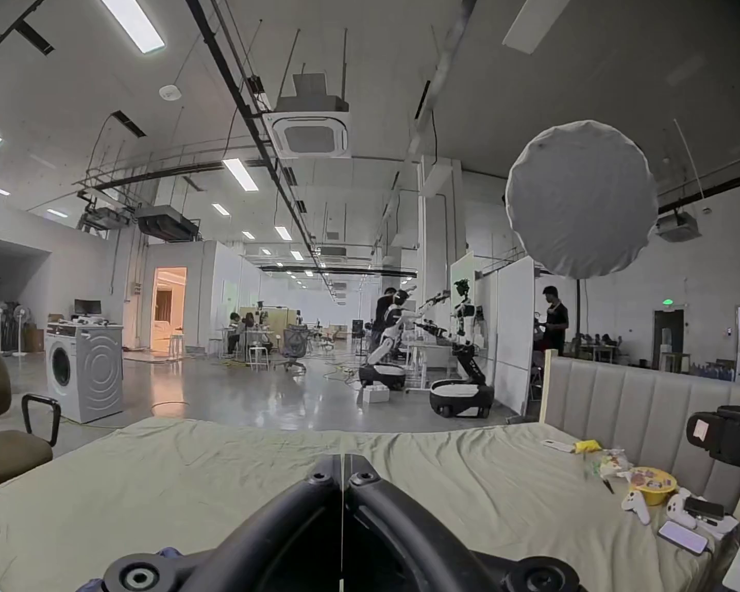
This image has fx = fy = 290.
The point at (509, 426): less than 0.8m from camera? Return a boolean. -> False
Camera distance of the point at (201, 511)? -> Maybe 0.47m.
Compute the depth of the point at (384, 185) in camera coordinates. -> That's 7.95m.
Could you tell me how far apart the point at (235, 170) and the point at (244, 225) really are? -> About 3.78m.
